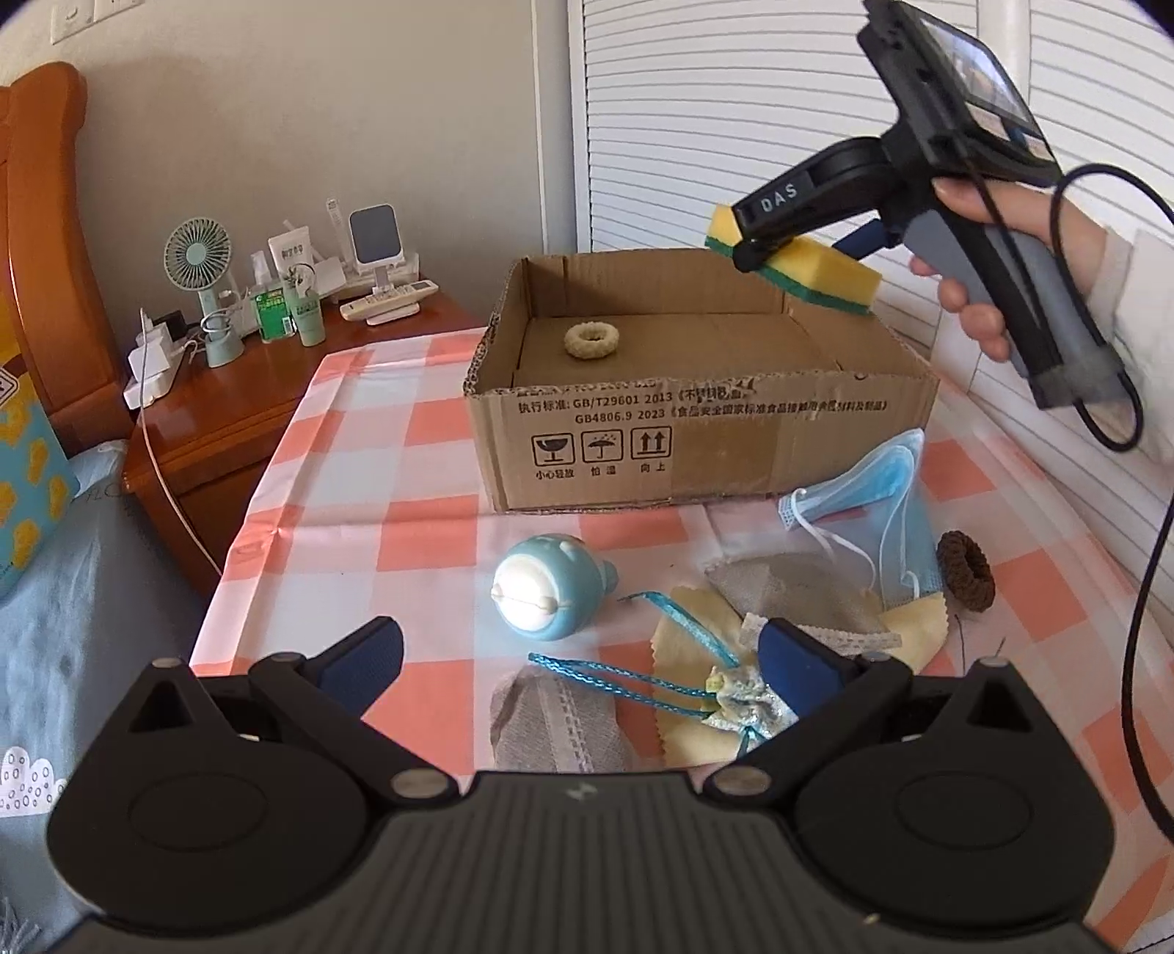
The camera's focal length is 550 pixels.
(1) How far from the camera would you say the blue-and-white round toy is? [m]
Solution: From the viewpoint of this photo, the blue-and-white round toy is 0.213 metres away.
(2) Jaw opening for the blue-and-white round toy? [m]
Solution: The blue-and-white round toy is roughly 0.043 metres across.
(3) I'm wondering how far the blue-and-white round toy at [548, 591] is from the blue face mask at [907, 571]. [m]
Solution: The distance separating the blue face mask at [907, 571] and the blue-and-white round toy at [548, 591] is roughly 0.169 metres.
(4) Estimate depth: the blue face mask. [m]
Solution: From the lens, the blue face mask is about 0.226 metres away.
